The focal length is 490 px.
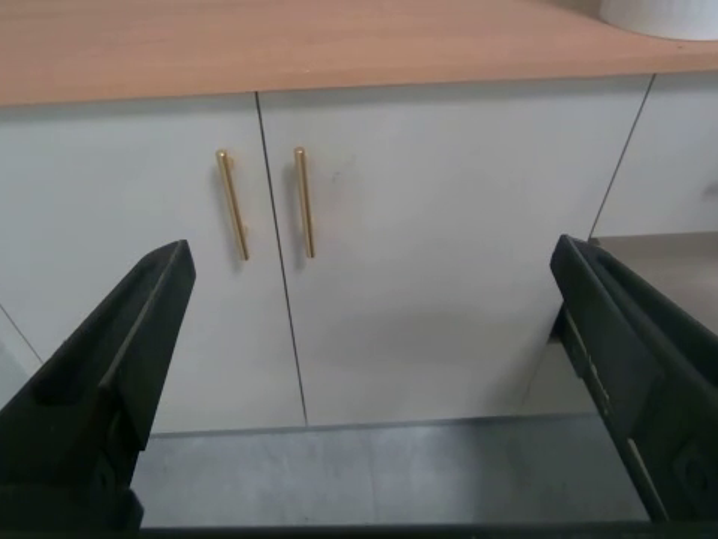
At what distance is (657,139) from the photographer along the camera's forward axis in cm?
56.3

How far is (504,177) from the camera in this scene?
1.894ft

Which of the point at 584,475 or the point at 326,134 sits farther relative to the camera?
the point at 584,475

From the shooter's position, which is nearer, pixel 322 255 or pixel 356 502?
pixel 322 255

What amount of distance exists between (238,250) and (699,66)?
50.8 cm

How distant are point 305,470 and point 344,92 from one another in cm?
74.4

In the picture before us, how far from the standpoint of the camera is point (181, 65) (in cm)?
46.2

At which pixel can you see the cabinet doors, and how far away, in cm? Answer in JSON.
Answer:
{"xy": [267, 255], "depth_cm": 61.9}

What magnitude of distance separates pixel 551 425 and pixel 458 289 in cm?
51.3

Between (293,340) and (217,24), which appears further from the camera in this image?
(293,340)

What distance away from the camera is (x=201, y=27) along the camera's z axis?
55.3 cm

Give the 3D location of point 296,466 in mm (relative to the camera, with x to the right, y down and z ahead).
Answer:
(-124, 387, 958)

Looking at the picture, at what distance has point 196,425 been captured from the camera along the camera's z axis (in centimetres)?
88.4

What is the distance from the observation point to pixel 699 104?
53.5 centimetres

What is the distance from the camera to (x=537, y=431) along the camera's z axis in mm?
1026

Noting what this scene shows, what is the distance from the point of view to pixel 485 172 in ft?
1.87

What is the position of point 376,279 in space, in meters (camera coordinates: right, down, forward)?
(0.021, 0.013, 0.673)

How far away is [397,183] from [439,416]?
557mm
